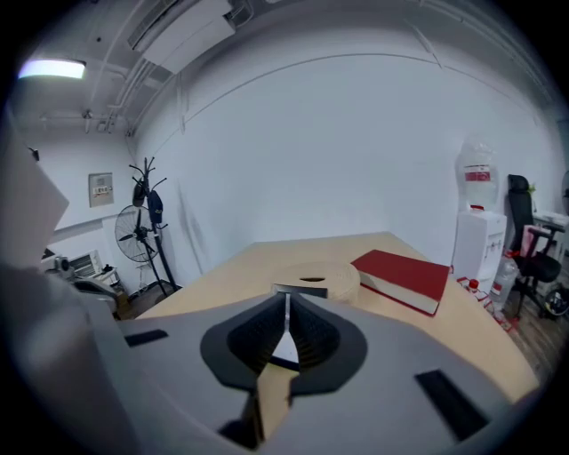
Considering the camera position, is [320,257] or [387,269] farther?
[320,257]

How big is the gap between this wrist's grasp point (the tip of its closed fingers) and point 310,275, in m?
0.241

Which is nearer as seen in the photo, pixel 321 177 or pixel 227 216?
pixel 321 177

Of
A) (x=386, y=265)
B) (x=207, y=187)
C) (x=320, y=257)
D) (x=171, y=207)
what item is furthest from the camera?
(x=171, y=207)

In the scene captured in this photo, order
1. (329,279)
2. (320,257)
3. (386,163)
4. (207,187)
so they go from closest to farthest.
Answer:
(329,279)
(320,257)
(386,163)
(207,187)

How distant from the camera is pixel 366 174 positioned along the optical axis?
724mm

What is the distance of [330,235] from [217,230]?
99.5 centimetres

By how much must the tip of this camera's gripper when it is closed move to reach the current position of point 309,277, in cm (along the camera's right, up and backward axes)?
(6.3, -7.0, -21.6)

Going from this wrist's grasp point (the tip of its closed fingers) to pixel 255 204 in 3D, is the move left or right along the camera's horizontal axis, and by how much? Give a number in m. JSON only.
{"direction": "left", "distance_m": 0.236}

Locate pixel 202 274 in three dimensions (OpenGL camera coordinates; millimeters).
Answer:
(-1032, -552, -1425)

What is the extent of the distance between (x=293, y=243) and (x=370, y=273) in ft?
1.894

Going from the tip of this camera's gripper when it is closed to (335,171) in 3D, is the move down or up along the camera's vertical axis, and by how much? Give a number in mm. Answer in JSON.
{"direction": "up", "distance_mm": 416}

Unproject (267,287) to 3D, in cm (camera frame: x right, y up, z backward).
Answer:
(-7.0, -20.4, -44.0)

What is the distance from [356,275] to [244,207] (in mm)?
952

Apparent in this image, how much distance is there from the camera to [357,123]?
661 mm

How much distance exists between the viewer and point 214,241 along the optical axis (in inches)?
48.14

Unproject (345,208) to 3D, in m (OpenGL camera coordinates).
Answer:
(0.370, 0.130, -0.812)

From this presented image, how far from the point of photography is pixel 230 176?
3.310 feet

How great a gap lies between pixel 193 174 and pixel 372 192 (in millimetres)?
1553

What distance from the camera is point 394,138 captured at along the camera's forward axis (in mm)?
609

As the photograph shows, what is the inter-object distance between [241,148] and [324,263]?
1.028 m

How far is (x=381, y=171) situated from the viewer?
0.688 meters

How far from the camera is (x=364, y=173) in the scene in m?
0.728

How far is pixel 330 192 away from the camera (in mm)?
821

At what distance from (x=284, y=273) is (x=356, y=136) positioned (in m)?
0.890

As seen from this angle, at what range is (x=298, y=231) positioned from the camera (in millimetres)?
946
